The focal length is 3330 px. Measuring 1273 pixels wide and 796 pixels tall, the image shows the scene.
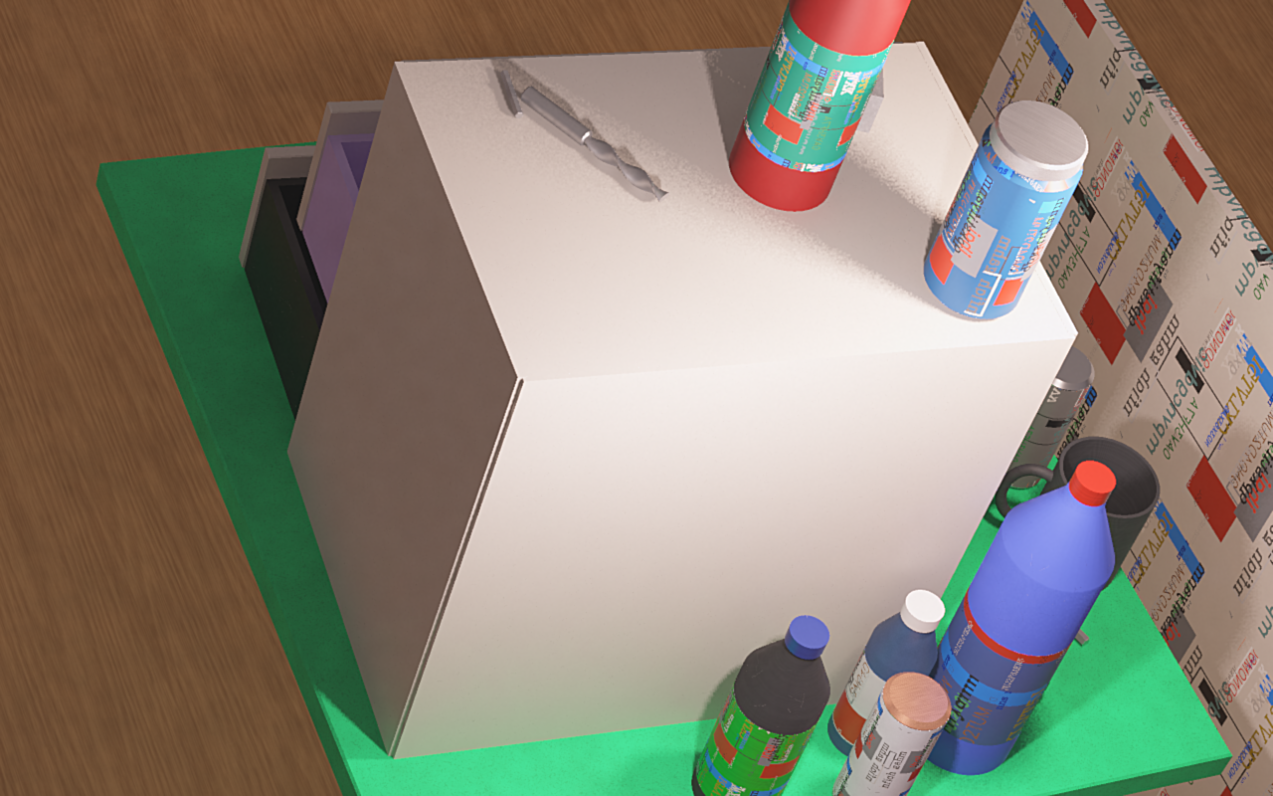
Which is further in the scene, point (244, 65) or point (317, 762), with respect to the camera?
point (244, 65)

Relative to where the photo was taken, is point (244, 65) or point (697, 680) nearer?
point (697, 680)

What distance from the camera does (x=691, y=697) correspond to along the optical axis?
99.71 inches

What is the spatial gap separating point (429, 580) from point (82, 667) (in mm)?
1233

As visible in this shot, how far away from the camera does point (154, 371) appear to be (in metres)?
3.796

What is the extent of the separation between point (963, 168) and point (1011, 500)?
472 mm

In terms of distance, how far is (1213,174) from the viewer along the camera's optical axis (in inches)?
115.21

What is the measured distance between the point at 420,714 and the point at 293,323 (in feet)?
1.225

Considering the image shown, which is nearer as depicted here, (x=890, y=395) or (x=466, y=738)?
(x=890, y=395)

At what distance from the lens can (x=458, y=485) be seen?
2281 mm

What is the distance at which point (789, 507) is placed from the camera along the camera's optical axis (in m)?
2.376

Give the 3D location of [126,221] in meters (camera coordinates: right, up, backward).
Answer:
(-0.423, 0.146, -2.760)

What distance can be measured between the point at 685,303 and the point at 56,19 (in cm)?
207.8

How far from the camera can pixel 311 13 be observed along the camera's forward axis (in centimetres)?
427.1

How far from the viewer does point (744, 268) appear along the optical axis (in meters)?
2.288

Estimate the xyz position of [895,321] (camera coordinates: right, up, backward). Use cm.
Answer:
(17.8, 5.2, -229.1)

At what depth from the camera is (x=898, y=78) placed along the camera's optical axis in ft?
8.094

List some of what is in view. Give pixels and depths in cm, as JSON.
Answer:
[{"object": "can", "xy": [895, 737], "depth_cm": 245.3}, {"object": "bottle", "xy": [1021, 618], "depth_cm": 245.7}]
